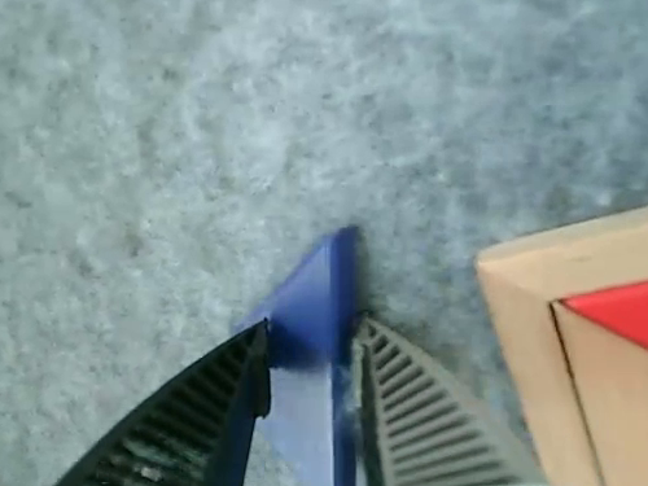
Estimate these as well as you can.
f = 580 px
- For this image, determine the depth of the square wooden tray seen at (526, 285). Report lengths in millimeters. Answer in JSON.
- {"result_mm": 69}
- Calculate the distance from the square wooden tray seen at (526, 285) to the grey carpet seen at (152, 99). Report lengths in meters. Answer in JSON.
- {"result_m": 0.052}
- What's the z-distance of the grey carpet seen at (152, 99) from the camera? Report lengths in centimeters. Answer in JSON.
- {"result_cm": 7.5}
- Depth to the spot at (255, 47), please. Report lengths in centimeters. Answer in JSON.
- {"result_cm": 7.1}
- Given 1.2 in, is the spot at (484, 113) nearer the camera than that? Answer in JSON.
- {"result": false}
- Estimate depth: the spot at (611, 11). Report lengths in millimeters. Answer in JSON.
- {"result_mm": 63}
